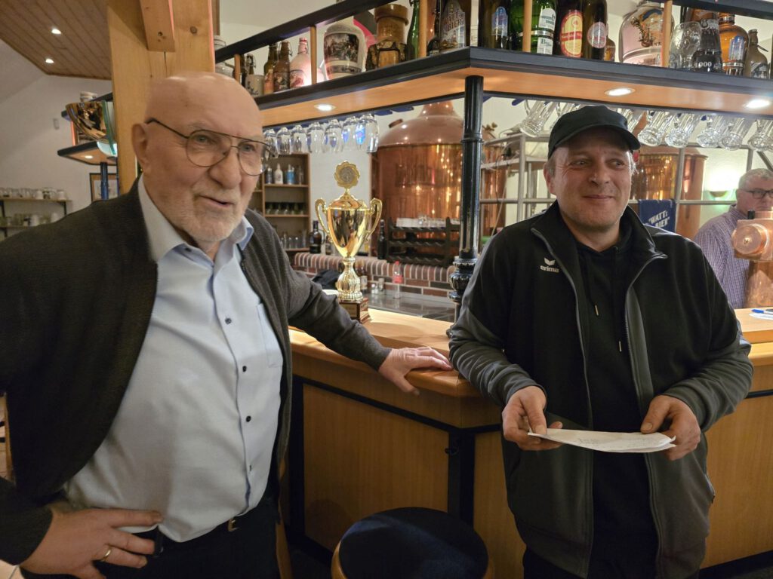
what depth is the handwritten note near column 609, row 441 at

Its depth is about 121.5 centimetres.

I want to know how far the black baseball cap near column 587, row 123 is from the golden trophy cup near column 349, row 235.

Close to 101.3 centimetres.

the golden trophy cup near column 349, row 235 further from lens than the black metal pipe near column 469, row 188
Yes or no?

yes

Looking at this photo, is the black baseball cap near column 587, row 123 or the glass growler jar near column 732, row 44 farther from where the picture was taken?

The glass growler jar is farther.

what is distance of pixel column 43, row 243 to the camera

Close to 113.5 centimetres.

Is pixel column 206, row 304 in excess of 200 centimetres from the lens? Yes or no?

no

